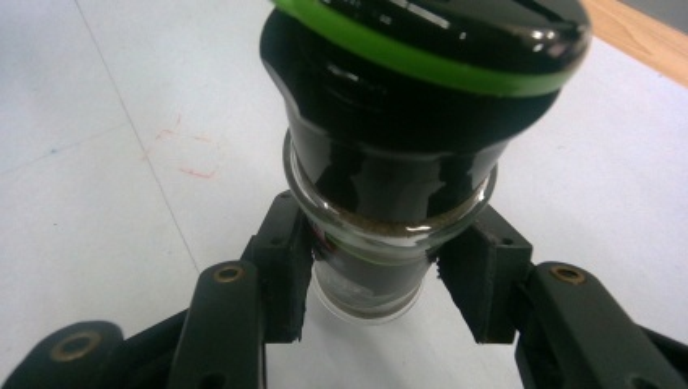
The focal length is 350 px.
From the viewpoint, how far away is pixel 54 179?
0.601 feet

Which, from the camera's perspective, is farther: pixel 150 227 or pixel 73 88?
pixel 73 88

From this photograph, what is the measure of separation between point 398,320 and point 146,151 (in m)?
0.158

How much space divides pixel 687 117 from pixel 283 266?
0.826 feet

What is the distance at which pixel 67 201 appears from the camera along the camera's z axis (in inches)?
6.93

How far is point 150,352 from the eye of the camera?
59 millimetres

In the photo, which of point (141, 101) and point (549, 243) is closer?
point (549, 243)

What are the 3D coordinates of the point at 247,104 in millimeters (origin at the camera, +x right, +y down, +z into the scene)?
(-57, -55, 211)

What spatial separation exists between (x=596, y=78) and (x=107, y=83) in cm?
30.8

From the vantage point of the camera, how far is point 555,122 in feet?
0.658

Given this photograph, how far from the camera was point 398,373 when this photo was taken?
135mm

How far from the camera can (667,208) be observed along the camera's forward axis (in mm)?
170

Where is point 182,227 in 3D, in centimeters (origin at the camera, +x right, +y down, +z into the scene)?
(-7.7, 1.5, 16.8)

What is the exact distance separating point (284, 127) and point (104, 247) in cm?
10.8

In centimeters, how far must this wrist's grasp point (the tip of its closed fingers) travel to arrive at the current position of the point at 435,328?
6.3

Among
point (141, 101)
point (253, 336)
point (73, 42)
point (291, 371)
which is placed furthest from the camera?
point (73, 42)

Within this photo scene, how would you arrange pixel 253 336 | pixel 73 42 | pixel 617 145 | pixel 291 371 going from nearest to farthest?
pixel 253 336 < pixel 291 371 < pixel 617 145 < pixel 73 42

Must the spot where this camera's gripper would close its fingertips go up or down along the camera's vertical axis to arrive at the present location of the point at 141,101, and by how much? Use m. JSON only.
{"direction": "up", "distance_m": 0.066}

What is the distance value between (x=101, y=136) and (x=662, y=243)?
0.292m

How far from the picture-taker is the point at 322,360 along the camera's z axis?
137 millimetres

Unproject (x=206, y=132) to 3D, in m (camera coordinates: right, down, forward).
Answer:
(-0.077, -0.036, 0.200)

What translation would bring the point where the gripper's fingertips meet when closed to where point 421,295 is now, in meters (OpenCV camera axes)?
(0.025, 0.035, 0.038)

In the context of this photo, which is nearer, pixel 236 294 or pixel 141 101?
pixel 236 294

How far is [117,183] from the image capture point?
0.596 ft

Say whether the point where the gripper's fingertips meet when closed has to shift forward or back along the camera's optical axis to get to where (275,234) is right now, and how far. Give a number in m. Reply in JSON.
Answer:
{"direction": "back", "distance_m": 0.036}

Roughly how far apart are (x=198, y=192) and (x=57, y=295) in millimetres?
73

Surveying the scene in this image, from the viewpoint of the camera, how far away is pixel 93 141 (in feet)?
0.645
